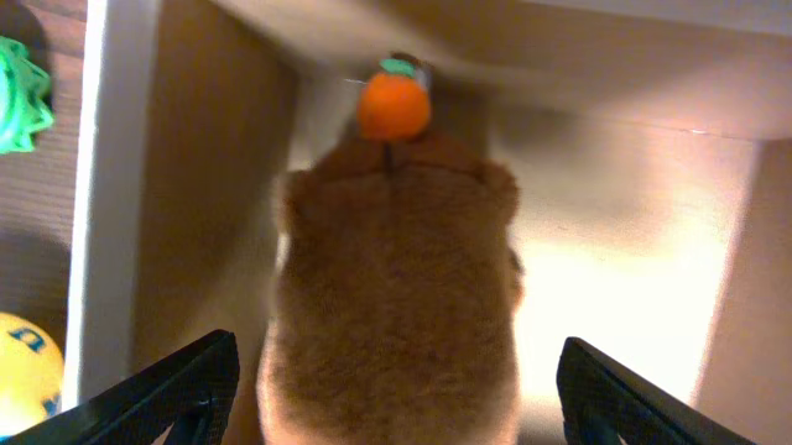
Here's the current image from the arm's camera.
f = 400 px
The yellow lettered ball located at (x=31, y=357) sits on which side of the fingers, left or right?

left

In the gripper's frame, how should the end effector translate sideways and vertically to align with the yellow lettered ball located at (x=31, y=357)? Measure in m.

left: 0.142 meters, down: 0.043 meters

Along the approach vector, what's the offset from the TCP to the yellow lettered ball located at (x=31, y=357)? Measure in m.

0.047 meters

